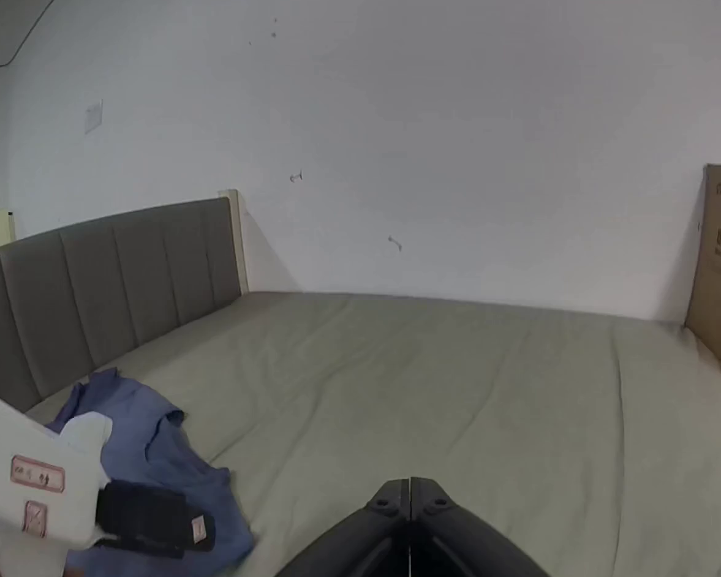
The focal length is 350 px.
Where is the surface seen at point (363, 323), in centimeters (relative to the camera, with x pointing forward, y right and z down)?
(85.2, 0.7, 8.4)

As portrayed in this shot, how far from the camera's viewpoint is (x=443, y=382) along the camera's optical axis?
55.2 cm

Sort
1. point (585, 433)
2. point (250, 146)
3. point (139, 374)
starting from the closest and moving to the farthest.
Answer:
point (585, 433) → point (139, 374) → point (250, 146)

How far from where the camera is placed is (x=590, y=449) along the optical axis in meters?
0.344

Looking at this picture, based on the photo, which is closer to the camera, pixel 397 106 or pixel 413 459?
pixel 413 459

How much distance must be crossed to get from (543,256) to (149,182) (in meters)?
1.613

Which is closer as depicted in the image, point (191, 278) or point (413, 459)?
point (413, 459)

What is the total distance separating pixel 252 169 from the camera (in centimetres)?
117.0

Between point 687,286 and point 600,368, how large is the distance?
0.550 m

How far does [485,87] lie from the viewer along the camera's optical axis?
82.8cm

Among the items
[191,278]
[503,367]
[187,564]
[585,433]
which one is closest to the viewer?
[187,564]

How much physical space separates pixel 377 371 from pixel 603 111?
0.894m

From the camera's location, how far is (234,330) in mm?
869

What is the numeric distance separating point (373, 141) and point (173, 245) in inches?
25.94

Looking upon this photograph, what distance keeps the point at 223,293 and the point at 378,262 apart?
544mm

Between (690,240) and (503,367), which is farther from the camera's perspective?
(690,240)

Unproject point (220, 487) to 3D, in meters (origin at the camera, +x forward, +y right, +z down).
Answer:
(0.346, -0.173, 0.226)

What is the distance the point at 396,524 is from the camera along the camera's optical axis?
0.246 ft

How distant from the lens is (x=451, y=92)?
34.13 inches

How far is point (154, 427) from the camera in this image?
0.460 metres

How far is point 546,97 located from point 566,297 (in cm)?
57.3

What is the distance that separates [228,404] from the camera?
1.727 ft

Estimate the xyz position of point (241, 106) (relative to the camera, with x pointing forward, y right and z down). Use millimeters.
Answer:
(1126, -440, -660)
